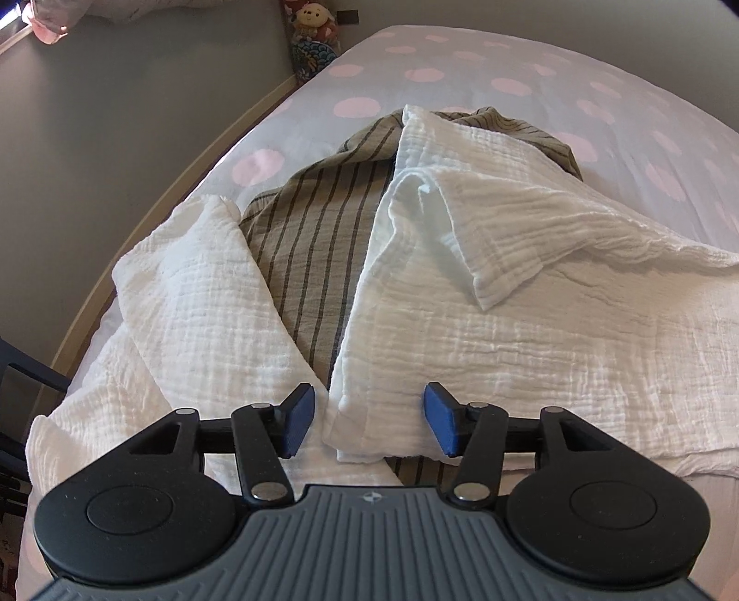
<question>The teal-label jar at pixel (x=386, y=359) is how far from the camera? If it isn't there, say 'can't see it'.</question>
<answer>can't see it</answer>
<question>what depth is the bed sheet at pixel (x=462, y=60) at
If it isn't there, say 'can't see it'.</question>
<answer>roughly 53.2 cm</answer>
<question>What is the true 3D distance from the surface at (x=164, y=436) to the surface at (x=98, y=389)?</question>
<answer>roughly 13.0 cm</answer>
